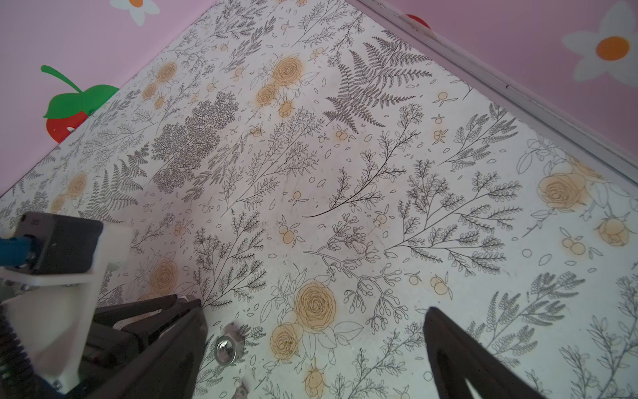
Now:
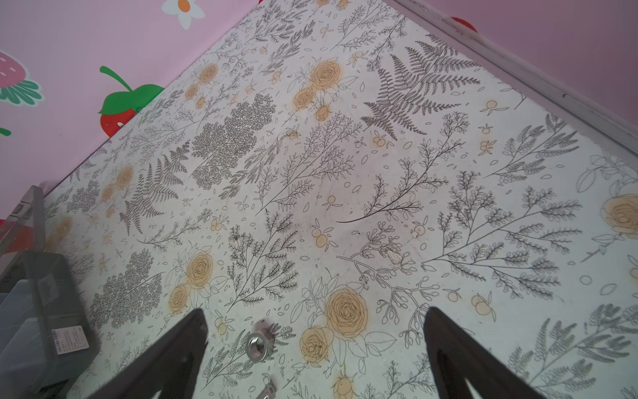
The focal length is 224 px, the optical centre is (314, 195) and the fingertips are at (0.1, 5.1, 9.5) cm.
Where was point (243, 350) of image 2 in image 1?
[212, 356]
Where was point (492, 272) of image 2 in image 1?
[448, 254]
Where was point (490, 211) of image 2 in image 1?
[444, 196]
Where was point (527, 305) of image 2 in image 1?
[479, 281]
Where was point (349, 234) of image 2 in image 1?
[315, 228]
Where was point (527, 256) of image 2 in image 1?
[477, 236]
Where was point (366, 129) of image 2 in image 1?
[329, 124]
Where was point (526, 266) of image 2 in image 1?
[477, 245]
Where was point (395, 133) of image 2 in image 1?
[356, 126]
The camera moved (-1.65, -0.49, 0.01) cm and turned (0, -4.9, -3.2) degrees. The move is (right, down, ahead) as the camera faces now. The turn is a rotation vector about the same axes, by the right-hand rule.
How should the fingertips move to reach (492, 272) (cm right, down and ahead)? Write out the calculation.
Same point in image 1: (448, 254)
Lens distortion: small
With the camera's turn undone = (448, 254) rotated by (0, 4.9, 3.2) degrees = (472, 266)
Parallax in x = 472 - 492 = -20 px
Pixels from centre = 472 - 314 = 158 px
Depth = (focal length × move right - pixels from centre × move ahead) / parallax = (224 × (-1.65) - 158 × 0.01) / (-20) = (-369.6 - 1.58) / (-20) = -371.18 / (-20) = 18.6 cm
Right of the camera ≈ 14.8 cm
Down from the camera ≈ 6.0 cm
Offset = (right, down, depth) - fingertips = (14.8, 6.0, 18.6) - (0.1, 5.1, 9.5) = (14.7, 0.9, 9.1) cm
Between the fingers? no
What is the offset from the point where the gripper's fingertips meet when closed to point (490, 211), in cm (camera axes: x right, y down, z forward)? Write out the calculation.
Same point in image 1: (444, 196)
Lens distortion: small
With the camera's turn undone = (444, 196) rotated by (0, 4.9, 3.2) degrees = (471, 204)
Parallax in x = 471 - 490 = -19 px
Pixels from centre = 471 - 314 = 157 px
Depth = (focal length × move right - pixels from centre × move ahead) / parallax = (224 × (-1.65) - 157 × 0.01) / (-19) = (-369.6 - 1.57) / (-19) = -371.17 / (-19) = 19.5 cm
Right of the camera = (x - centre x) × depth / focal length = (490 - 314) × 19.5 / 224 = 15.3 cm
Down from the camera = (y - centre y) × depth / focal length = (211 - 195) × 19.5 / 224 = 1.4 cm
Offset = (right, down, depth) - fingertips = (15.3, 1.4, 19.5) - (0.1, 5.1, 9.5) = (15.2, -3.7, 10.0) cm
Between the fingers? no
